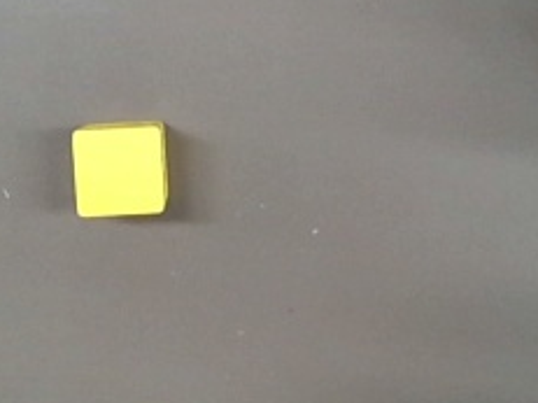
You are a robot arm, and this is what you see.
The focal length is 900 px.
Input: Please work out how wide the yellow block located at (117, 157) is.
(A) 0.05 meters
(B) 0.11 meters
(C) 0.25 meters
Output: A
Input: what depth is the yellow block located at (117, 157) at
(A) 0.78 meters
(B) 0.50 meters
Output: B
